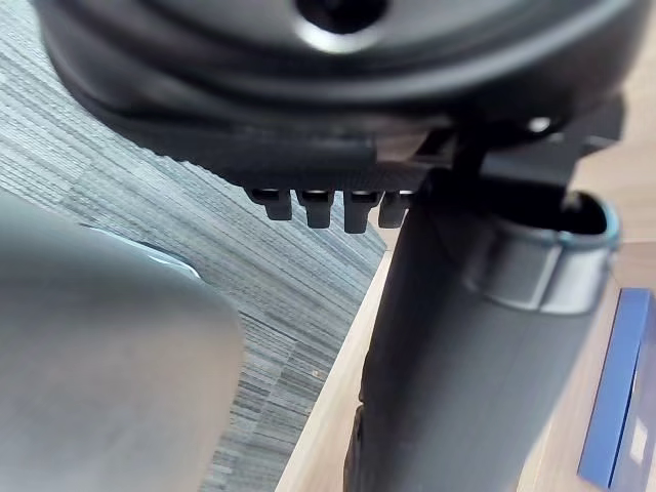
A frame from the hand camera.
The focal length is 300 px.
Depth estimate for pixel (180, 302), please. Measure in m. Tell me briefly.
About 0.138 m.
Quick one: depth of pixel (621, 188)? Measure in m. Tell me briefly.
0.348 m, roughly.
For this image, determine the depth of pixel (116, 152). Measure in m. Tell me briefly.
Depth: 0.492 m.
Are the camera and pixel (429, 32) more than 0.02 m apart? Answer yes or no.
Yes.
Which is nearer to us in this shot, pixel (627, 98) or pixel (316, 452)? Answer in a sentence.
I'd say pixel (627, 98).
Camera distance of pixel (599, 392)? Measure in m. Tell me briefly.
Looks like 0.447 m.
